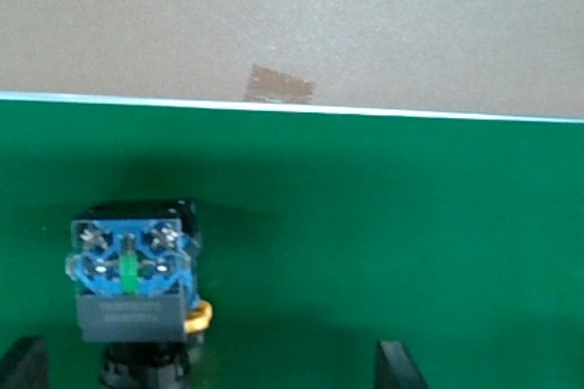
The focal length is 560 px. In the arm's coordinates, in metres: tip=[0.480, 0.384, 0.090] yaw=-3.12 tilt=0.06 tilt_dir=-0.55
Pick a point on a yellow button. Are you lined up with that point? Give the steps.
Yellow button: pixel (133, 330)
Where the gripper would land: (225, 318)
Error right in the image ≈ -0.024 m
Error up in the image ≈ 0.009 m (as if seen from straight overhead; perspective puts the point's pixel below the landing spot)
Image right, in the arm's axes = (cos(yaw), sin(yaw)) = (cos(-3.12), sin(-3.12)) = (-1.000, -0.022)
Image up, in the arm's axes = (-sin(yaw), cos(yaw)) = (0.022, -1.000)
Move = error right × image right + error up × image up = -0.024 × (-1.000, -0.022) + 0.009 × (0.022, -1.000) = (0.024, -0.008) m
Target = tip + move = (0.480, 0.384) + (0.024, -0.008) = (0.504, 0.376) m
Distance to move = √(0.024² + (-0.008)²) = 0.025 m
Lined up (within 0.02 m)? 0.025 ≥ 0.02, so no
